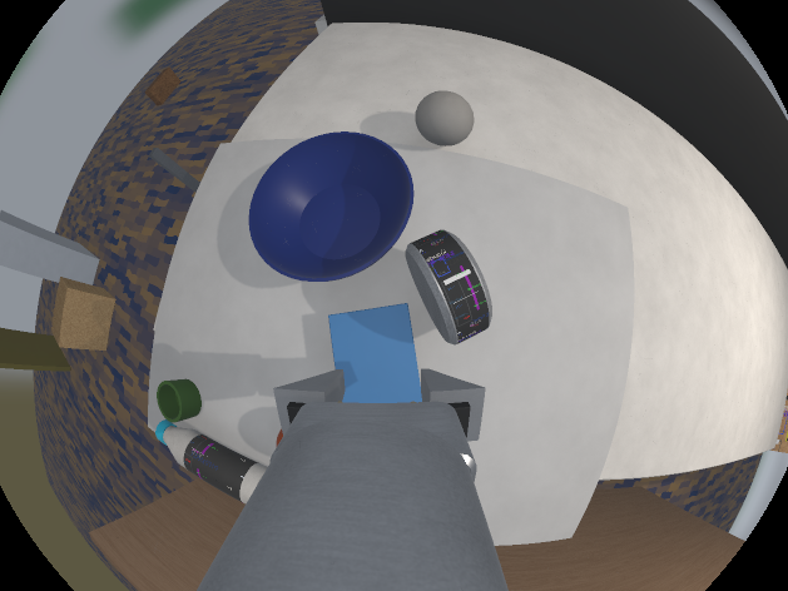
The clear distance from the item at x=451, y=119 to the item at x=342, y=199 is 2.1 inches.
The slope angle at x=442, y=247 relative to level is 30°.
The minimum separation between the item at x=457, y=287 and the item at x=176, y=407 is 10.8 inches.
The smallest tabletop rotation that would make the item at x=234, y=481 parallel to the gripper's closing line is 13°.
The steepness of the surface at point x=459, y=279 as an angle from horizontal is 5°.
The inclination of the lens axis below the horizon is 80°.
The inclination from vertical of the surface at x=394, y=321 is 90°.
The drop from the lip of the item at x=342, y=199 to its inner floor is 1.9 inches.
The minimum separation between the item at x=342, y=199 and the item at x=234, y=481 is 7.5 inches.
